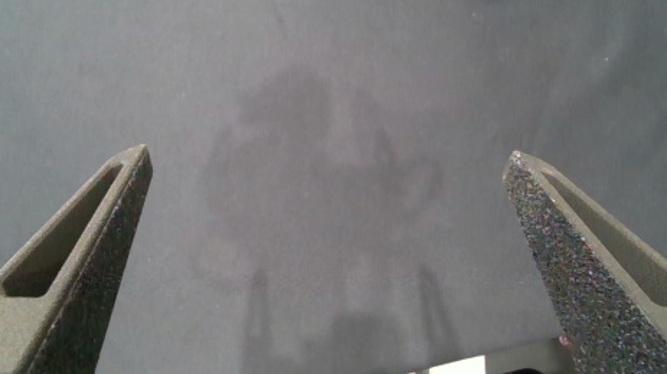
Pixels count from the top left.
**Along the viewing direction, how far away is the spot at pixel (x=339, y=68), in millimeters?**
331

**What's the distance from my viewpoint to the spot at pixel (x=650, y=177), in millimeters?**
311

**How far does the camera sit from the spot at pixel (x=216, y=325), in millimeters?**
294

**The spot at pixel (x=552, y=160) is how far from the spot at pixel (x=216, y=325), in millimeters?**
240

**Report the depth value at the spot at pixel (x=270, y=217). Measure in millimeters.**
309

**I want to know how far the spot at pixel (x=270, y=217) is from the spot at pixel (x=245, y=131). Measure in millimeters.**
64

